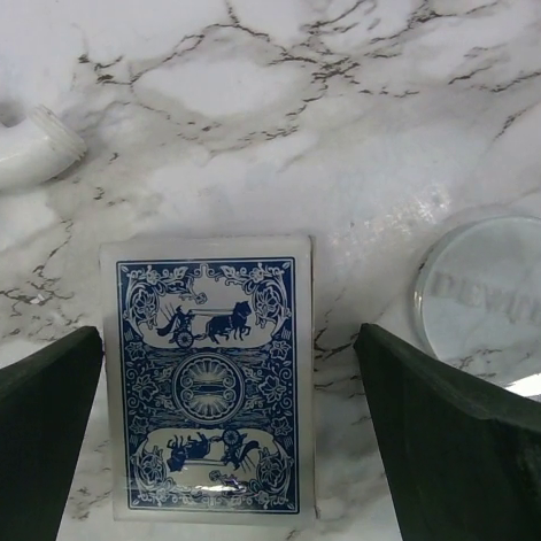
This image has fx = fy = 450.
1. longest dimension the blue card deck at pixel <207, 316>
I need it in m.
approx. 0.089 m
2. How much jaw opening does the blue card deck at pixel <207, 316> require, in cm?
approx. 6.3 cm
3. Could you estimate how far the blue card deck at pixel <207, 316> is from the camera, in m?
approx. 0.137 m
